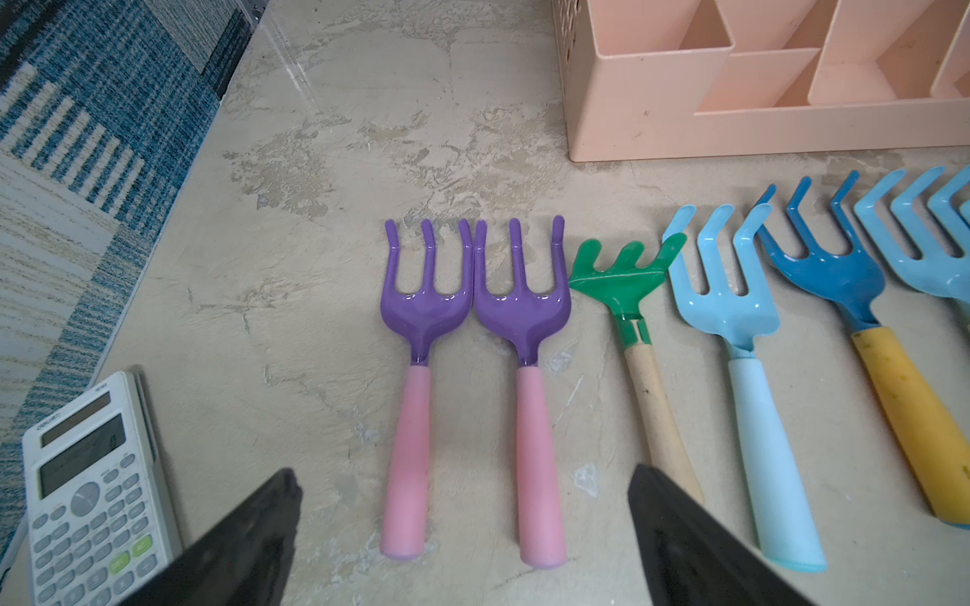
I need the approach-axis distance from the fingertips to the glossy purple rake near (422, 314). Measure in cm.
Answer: Close to 16.1 centimeters.
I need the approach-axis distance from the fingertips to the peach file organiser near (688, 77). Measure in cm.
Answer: Close to 20.0 centimeters.
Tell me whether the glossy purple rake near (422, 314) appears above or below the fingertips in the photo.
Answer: In the photo, the glossy purple rake near (422, 314) is above the fingertips.
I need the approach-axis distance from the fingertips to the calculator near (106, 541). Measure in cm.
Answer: Close to 6.0 centimeters.
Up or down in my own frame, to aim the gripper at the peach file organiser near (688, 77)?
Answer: It's up in the gripper's frame.
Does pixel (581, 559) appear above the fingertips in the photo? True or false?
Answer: False.
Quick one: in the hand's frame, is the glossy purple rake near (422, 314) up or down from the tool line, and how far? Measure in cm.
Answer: It's 4.0 centimeters down.
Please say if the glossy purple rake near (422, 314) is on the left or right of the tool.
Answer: My answer: left.
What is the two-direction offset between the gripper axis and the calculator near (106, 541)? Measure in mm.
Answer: Move 226 millimeters left and 135 millimeters down.
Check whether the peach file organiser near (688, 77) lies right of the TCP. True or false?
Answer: true
